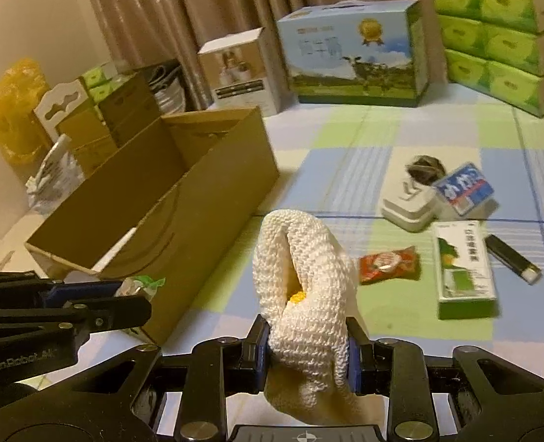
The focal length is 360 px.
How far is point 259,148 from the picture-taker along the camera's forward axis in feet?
1.764

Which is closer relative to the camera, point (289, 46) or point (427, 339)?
point (427, 339)

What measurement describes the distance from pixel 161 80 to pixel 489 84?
1424mm

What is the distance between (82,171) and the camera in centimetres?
137.6

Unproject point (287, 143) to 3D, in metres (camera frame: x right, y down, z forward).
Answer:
(0.028, -0.147, 0.685)

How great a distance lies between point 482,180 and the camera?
0.404 m

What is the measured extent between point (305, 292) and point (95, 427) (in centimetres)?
8.8

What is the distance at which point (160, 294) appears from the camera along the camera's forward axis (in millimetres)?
393

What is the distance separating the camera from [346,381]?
0.111 m

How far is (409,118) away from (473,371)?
644 millimetres

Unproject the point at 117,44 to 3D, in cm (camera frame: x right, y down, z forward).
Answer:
(-91.5, -102.4, 183.1)

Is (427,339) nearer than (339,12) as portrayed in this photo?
Yes

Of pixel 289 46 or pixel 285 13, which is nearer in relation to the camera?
pixel 289 46

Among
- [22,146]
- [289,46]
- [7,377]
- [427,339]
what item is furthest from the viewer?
[22,146]

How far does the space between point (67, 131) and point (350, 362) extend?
1.507 m

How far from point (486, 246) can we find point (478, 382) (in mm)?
365

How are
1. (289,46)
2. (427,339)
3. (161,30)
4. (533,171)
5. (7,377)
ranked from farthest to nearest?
(161,30)
(289,46)
(533,171)
(427,339)
(7,377)

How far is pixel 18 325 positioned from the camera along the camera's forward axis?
12.6 centimetres

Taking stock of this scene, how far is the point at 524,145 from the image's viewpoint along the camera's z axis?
48.6 cm

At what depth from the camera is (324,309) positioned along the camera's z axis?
0.116m

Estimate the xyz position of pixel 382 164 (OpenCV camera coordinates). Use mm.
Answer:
(170, -90, 551)

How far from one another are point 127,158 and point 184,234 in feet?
0.796

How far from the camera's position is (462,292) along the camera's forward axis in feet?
1.010
